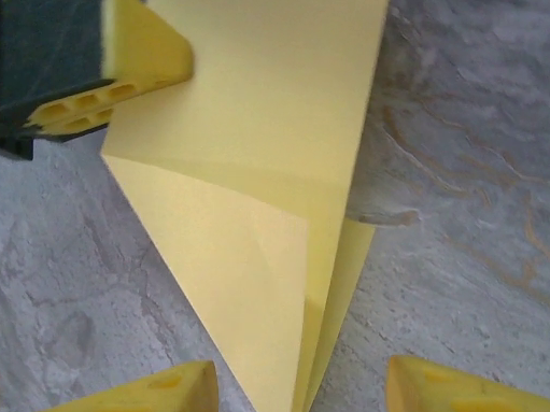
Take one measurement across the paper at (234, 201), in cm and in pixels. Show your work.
True span ≈ 8.5 cm
Edges: (125, 192), (344, 210)
Span in pixels = sqrt((344 - 125)^2 + (210 - 192)^2) = 220 px
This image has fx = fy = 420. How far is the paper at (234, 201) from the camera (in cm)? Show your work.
Distance = focal length * true span / span in pixels = 420 * 8.5 / 220 = 16.2 cm
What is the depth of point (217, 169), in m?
0.17
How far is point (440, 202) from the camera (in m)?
0.16
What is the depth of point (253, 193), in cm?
16.5
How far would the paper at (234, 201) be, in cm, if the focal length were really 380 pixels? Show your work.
Distance = focal length * true span / span in pixels = 380 * 8.5 / 220 = 14.7 cm
